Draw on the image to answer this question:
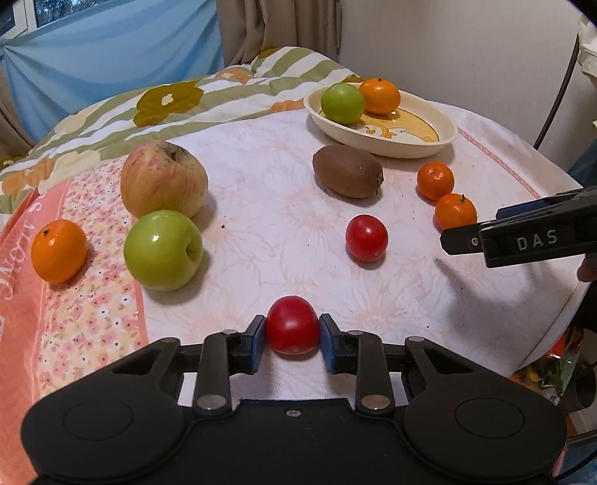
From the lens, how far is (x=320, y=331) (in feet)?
0.477

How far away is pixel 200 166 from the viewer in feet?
0.679

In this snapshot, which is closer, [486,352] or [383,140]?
[486,352]

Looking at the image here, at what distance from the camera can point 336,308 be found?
17.6cm

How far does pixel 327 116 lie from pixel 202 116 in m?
0.571

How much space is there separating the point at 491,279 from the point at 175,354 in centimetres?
22.5

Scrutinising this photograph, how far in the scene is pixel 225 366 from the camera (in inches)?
3.22

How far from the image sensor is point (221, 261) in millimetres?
199

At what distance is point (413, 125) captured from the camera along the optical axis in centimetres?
33.0

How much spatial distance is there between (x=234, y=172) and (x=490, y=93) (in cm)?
97.3

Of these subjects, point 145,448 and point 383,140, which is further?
point 383,140

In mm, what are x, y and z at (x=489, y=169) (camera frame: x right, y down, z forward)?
(259, -119, 288)

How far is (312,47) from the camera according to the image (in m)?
1.191

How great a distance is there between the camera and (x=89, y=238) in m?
0.217

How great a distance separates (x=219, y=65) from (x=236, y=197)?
55.83 inches

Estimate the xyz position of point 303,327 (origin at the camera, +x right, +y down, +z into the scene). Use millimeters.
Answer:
(5, 35, 139)

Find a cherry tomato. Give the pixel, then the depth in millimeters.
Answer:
(291, 330), 138 millimeters

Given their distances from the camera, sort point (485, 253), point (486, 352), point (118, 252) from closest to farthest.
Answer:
point (485, 253) → point (486, 352) → point (118, 252)
